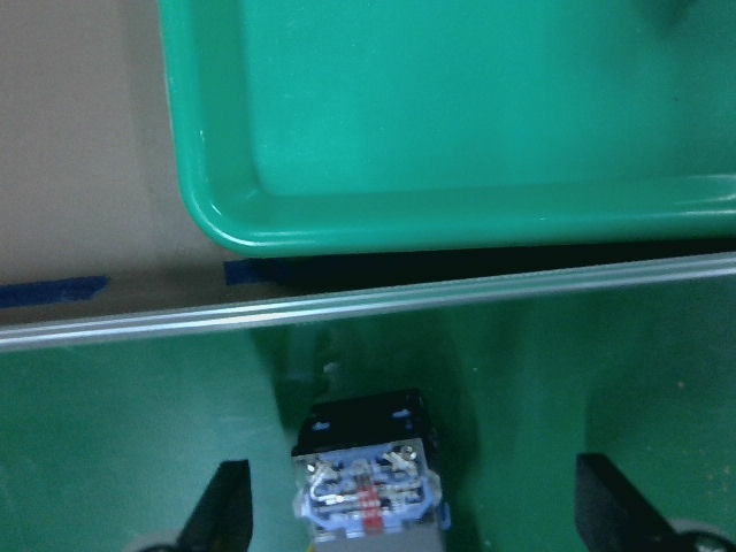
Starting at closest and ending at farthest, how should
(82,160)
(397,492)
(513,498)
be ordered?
(397,492)
(513,498)
(82,160)

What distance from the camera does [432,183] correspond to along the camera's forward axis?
21.0cm

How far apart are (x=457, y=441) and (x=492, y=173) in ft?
0.34

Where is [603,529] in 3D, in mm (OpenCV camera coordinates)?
(56, 61, 128)

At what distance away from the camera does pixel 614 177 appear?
20.4 cm

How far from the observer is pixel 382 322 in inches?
6.02

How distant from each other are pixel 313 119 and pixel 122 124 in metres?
0.08

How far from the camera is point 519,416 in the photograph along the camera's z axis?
6.10 inches

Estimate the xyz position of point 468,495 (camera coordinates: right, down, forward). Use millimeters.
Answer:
(29, 65, 160)

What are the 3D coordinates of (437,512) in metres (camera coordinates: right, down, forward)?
(0.017, 0.061, 0.138)

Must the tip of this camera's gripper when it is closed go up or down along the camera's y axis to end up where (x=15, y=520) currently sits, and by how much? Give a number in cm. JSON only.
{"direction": "down", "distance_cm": 2.2}

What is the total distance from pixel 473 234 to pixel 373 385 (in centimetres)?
6.6

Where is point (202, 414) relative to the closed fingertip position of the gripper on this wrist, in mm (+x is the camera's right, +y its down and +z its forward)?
(-62, -16, 2)

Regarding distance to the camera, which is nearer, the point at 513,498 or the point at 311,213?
the point at 513,498

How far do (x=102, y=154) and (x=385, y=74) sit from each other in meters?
0.12

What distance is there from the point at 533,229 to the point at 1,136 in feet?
0.72

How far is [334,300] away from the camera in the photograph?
6.17 inches

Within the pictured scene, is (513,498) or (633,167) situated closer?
(513,498)

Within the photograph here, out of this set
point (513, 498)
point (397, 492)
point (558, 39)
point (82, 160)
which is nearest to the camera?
point (397, 492)

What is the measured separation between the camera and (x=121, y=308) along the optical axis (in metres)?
0.23

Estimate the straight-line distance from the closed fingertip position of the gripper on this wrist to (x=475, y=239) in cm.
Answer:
8.0

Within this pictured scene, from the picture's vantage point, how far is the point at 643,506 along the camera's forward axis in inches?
4.54

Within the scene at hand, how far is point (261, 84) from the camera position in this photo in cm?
20.8

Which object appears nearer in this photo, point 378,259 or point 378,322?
point 378,322

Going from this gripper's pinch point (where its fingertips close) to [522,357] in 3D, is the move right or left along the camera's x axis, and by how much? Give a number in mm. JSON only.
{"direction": "right", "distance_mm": 31}

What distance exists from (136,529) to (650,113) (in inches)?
9.06

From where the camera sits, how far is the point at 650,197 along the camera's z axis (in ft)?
0.63
